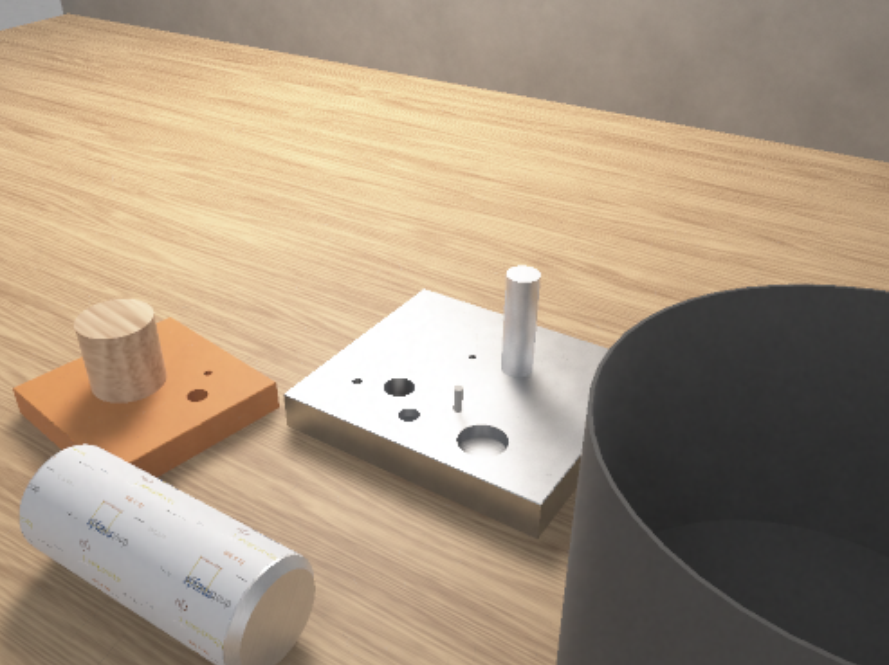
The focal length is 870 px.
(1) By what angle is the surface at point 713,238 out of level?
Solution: 0 deg.
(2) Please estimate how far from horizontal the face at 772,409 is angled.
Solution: 90 deg.
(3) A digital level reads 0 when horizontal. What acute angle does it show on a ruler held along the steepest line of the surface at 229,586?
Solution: 26 deg.
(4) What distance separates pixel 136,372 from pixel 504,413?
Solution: 0.20 metres.
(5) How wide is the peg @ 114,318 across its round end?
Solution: 0.04 metres.
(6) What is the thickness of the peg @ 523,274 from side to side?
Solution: 0.02 metres.
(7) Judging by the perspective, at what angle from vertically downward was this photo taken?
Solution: 58 deg.
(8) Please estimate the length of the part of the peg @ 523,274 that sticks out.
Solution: 0.06 metres.
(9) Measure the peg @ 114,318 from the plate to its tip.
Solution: 0.04 metres.
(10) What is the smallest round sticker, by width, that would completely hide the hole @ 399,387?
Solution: 0.02 metres.
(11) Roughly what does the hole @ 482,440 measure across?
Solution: 0.03 metres.
